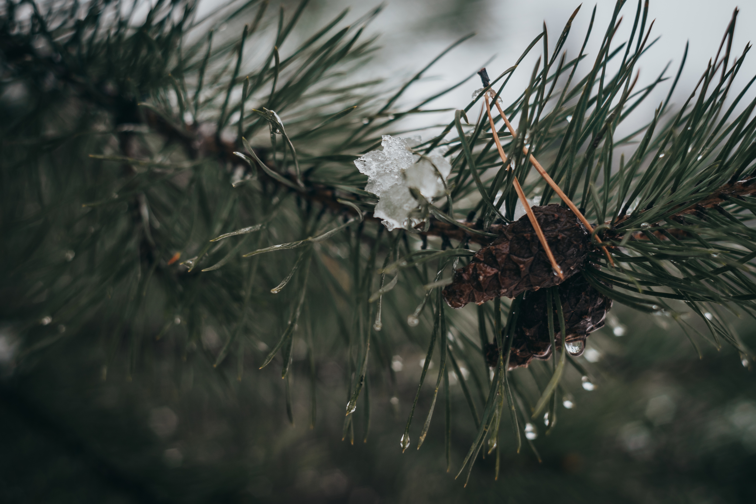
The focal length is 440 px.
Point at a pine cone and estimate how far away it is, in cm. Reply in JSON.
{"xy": [522, 259], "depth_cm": 11.2}
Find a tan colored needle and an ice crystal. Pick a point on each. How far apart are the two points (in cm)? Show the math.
Tan colored needle: at (522, 196), depth ≈ 11.5 cm
Ice crystal: at (402, 177), depth ≈ 11.5 cm
Offset in the image plane ≈ 3.2 cm
Depth offset = 11.5 - 11.5 = 0.0 cm
Total distance = √(offset in the image plane² + depth offset²) = √(3.2² + 0.0²) = 3.2 cm
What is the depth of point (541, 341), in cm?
12.1
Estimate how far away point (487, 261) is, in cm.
11.3
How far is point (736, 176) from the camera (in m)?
0.112
